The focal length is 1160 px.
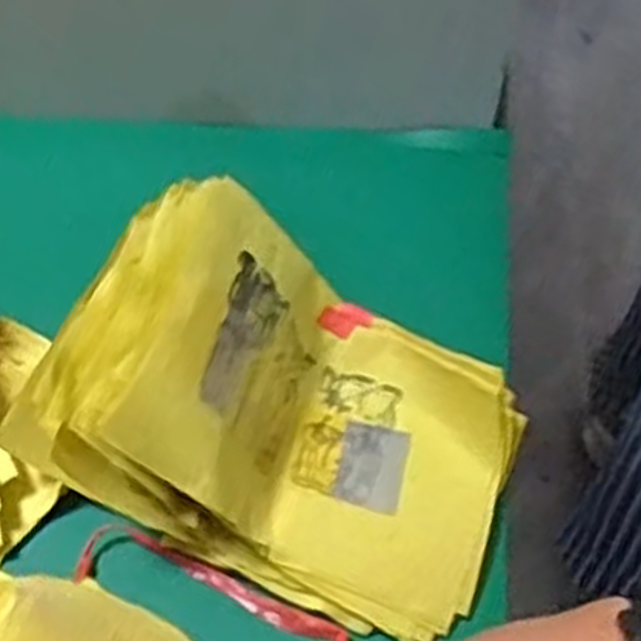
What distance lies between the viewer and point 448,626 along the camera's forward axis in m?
0.530

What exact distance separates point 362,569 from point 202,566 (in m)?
0.079

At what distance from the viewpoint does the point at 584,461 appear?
143.6cm

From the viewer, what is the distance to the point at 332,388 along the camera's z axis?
1.872 feet

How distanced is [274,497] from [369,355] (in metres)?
0.088

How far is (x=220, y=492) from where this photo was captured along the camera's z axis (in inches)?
19.05

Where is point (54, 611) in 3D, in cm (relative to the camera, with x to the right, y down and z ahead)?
(-7.6, 8.3, 32.2)

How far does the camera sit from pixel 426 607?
0.529 meters

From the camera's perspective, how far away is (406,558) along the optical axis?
0.529 m

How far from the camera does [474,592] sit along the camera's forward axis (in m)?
0.538

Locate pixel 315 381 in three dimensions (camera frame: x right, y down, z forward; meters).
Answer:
(-0.002, 0.031, 0.571)

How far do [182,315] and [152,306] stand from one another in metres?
0.013

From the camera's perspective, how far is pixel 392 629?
1.720 ft

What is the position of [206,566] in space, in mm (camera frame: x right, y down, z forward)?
(-54, 117, 543)

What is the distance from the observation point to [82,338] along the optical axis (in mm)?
491

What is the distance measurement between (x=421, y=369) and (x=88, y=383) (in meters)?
0.173

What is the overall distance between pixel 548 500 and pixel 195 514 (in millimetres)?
987
